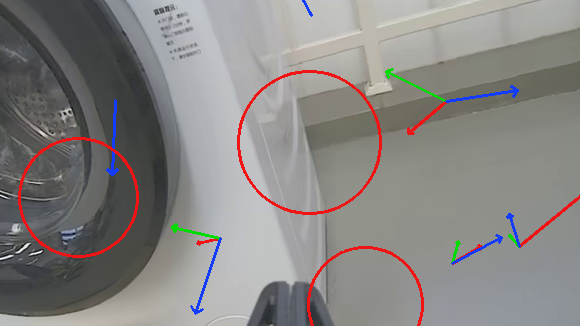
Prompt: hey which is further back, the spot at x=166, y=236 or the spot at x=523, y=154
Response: The spot at x=523, y=154.

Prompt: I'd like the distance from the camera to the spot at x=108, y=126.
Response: 41.8 centimeters.

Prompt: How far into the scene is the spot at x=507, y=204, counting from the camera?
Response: 83.5 centimeters.

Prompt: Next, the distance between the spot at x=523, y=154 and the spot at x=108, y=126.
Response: 84.6 centimeters.

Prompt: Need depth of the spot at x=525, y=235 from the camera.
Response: 74.6 centimeters.

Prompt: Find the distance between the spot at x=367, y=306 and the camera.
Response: 69.6 centimeters.

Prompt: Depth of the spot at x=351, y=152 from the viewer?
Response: 121.0 centimeters.

